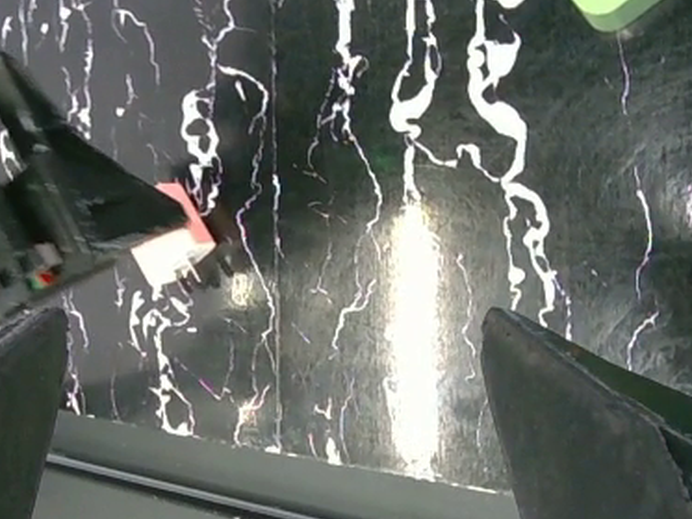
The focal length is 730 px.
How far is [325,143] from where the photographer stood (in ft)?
1.226

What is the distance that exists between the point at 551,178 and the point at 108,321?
0.925 ft

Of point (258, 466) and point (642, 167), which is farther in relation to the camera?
point (258, 466)

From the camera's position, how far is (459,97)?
1.116 ft

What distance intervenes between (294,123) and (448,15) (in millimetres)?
95

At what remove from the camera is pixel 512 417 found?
5.33 inches

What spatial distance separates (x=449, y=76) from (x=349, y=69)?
5.3 cm

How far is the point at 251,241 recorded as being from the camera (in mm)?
399

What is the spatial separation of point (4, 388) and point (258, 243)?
28.6cm

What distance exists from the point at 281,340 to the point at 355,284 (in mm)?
55

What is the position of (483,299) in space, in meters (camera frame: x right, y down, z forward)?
(0.063, 0.018, 0.343)

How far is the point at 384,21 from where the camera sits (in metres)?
0.353

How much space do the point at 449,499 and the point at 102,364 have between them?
23.2 cm

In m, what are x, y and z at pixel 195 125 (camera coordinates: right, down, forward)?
(-0.087, -0.077, 0.409)

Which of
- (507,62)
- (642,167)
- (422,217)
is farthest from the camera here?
(422,217)

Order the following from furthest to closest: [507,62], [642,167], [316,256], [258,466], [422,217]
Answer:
[258,466]
[316,256]
[422,217]
[507,62]
[642,167]

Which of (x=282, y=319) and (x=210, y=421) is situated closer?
(x=282, y=319)

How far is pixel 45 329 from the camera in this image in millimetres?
132

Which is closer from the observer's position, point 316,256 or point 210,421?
point 316,256

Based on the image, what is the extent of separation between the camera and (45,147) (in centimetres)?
30.0

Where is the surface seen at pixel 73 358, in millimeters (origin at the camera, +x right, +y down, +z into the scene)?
(-181, 66, 470)

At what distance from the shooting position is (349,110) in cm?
36.5

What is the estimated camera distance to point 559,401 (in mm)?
113
